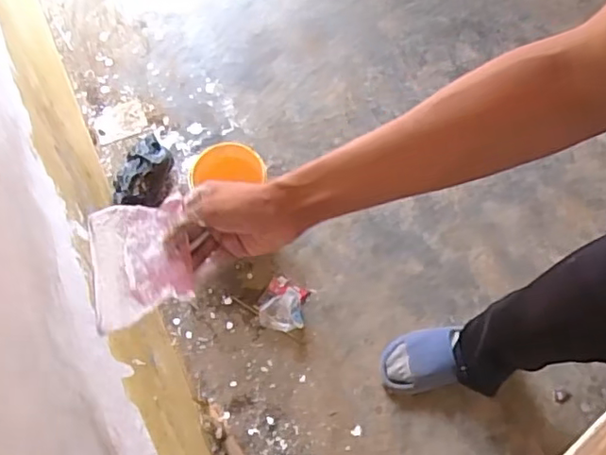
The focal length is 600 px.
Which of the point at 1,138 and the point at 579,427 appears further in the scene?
the point at 579,427

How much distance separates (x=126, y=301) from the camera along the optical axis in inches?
22.08

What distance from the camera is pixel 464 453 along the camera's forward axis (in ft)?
4.03

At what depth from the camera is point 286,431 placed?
1.25 meters

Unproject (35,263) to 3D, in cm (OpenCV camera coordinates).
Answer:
(-26.7, 3.6, 59.8)

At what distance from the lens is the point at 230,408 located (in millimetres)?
1261

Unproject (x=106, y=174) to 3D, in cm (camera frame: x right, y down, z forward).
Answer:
(-47.1, -12.8, 143.5)

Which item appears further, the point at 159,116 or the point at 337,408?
the point at 159,116

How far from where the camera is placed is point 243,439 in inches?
48.63

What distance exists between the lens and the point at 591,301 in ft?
2.20

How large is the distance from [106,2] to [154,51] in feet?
0.62

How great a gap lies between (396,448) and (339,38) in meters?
1.01

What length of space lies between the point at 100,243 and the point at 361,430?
84.3 centimetres

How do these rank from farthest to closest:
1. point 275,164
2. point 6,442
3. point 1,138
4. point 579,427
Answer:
point 275,164, point 579,427, point 1,138, point 6,442

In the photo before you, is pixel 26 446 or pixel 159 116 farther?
pixel 159 116

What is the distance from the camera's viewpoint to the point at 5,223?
0.56 m

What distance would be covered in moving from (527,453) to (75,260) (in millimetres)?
993

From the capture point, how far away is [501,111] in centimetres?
44.5

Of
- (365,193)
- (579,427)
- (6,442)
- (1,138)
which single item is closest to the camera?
(6,442)

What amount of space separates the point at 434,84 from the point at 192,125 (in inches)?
24.90

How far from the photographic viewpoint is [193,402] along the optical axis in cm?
120.9

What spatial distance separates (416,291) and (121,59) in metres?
0.93

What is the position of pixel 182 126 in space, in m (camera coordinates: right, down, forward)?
(-0.294, -0.246, 1.467)
